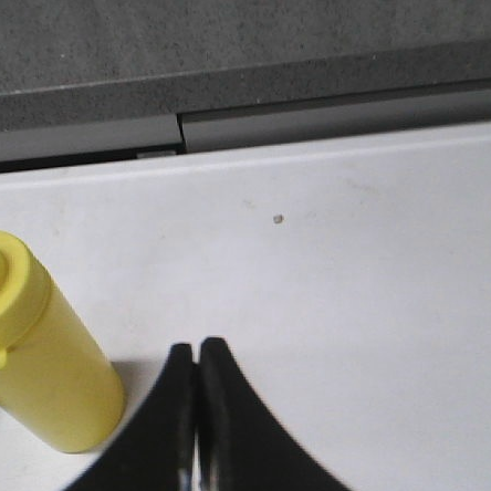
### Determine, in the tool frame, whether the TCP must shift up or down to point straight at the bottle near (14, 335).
Down.

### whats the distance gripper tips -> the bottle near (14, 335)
5.9in.

